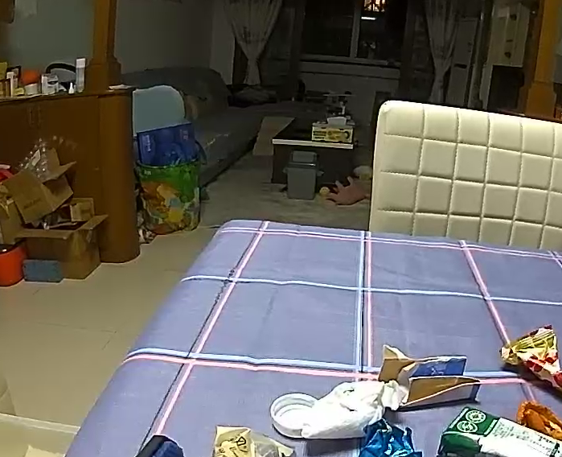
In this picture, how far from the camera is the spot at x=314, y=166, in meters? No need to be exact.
about 3.48 m
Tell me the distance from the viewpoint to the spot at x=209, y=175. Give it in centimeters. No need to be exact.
about 372 cm
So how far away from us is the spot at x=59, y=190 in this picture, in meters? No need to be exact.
about 2.27 m
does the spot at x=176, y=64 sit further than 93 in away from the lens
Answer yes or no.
yes
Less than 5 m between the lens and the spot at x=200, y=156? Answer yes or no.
yes
